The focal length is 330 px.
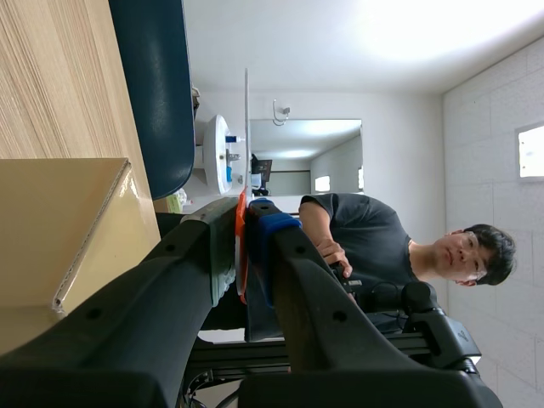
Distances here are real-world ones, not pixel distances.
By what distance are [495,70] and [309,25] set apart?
51.88 inches

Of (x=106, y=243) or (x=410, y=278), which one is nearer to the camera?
(x=106, y=243)

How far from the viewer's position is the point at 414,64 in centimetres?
218.4

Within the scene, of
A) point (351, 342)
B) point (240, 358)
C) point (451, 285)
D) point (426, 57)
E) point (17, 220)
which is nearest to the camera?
point (351, 342)

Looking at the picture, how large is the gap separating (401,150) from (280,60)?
1.215 meters

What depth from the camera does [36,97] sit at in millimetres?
264

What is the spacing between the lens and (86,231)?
0.448 ft

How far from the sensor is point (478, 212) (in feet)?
7.559

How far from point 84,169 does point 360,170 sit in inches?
103.19

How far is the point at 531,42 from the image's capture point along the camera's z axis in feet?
6.181

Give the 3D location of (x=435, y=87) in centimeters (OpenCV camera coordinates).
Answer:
(124.1, -89.4, 258.3)

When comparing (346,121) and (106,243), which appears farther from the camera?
(346,121)

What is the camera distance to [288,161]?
3.414 m

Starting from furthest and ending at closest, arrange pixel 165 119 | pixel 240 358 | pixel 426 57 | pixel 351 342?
pixel 426 57, pixel 240 358, pixel 165 119, pixel 351 342

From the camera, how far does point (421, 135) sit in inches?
105.48

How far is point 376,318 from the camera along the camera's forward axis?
1.013m

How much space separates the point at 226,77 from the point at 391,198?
1.567 meters

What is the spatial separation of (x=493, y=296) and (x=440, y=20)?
1.734 meters

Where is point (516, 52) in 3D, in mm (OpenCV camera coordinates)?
(1448, -907, 1987)

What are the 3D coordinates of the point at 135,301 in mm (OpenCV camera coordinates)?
(-27, 19, 63)

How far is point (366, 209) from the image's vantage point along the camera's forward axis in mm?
1131

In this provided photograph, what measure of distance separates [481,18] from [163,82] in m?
1.827

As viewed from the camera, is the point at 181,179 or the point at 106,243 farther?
the point at 181,179
